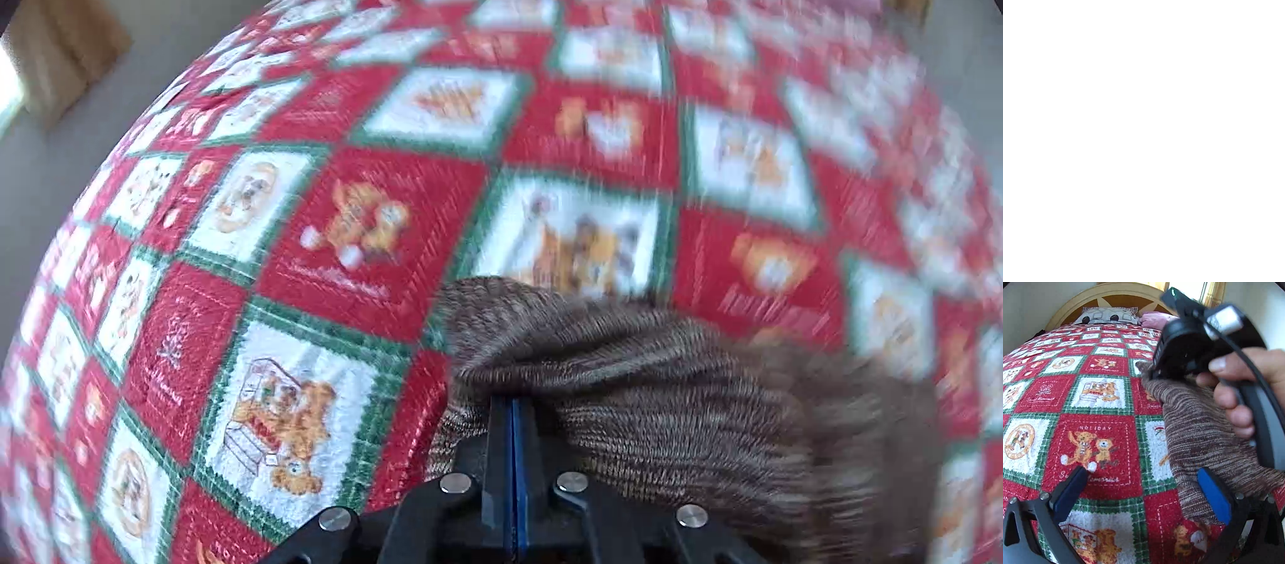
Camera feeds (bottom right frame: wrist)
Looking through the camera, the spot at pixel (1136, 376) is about 238 mm away.
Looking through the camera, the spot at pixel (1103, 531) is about 73 mm away.
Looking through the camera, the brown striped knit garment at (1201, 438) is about 127 mm away.
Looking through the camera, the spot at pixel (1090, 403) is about 166 mm away.
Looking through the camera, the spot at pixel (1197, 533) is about 80 mm away.
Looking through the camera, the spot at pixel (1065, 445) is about 117 mm away.
